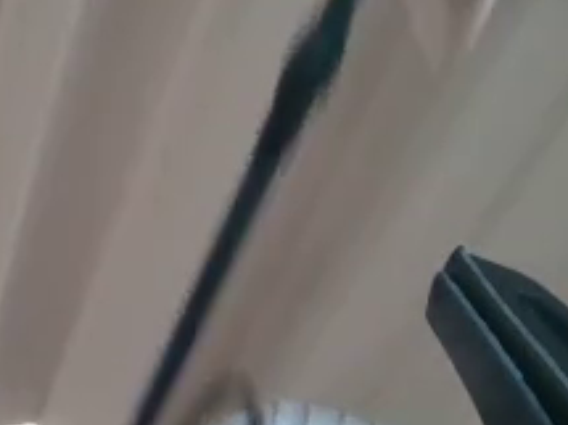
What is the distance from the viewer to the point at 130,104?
2.836 feet

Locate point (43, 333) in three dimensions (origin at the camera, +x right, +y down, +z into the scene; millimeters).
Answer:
(-294, 148, 1029)

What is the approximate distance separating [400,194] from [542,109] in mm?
148

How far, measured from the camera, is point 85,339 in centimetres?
104.1

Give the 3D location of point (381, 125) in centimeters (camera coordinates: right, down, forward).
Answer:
(8.9, -8.2, 90.3)

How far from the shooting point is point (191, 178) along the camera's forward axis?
91.8cm

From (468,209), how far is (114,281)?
385 millimetres

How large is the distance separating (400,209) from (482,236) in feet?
0.30

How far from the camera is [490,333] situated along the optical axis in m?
0.17

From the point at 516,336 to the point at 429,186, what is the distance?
78.3 centimetres

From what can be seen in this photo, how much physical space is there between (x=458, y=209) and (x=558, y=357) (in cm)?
80.9

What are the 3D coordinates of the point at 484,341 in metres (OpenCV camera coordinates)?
(0.037, 0.025, 0.174)

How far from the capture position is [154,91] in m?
0.86

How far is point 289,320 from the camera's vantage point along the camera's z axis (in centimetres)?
103.2

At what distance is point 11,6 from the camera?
81.9 cm

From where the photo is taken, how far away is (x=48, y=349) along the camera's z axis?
1048 mm

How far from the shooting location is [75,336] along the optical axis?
1038 mm

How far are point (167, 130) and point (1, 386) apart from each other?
445 mm
